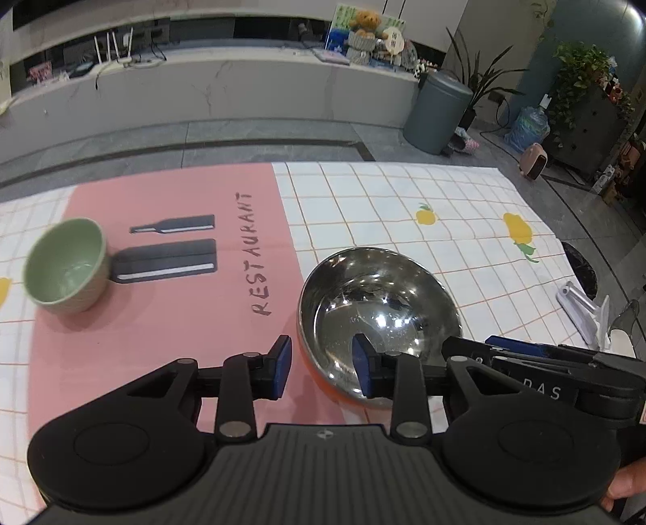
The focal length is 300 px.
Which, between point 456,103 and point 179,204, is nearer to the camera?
point 179,204

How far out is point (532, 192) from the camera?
4.984 feet

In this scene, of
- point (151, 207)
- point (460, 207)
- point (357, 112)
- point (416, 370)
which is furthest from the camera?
point (357, 112)

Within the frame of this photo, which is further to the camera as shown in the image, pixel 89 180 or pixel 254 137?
pixel 254 137

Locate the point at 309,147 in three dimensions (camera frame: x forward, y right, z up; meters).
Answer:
(1.185, -0.062, 0.511)

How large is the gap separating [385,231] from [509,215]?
293mm

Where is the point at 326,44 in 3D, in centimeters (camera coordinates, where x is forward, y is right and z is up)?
(122.7, 1.3, 115.5)

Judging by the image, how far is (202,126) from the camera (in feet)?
3.774

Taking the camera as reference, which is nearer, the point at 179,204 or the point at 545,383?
the point at 545,383

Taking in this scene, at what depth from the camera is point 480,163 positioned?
1.516 m

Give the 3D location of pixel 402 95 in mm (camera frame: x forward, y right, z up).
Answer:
(1320, 402, 894)

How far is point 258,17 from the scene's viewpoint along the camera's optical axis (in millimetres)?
1055

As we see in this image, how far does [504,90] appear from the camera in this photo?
121.5cm

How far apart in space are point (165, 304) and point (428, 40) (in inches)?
72.98

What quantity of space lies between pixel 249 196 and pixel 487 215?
14.85 inches

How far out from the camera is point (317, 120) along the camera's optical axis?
135.3 cm

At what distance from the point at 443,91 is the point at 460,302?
1246 mm

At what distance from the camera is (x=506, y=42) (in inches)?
49.29

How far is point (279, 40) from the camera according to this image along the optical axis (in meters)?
1.195

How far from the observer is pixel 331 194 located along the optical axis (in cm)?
38.5

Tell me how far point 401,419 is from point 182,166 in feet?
3.719

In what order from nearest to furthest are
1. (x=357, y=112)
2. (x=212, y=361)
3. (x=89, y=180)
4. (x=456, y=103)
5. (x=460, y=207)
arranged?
(x=212, y=361), (x=460, y=207), (x=89, y=180), (x=456, y=103), (x=357, y=112)

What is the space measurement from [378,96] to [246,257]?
1.367 meters
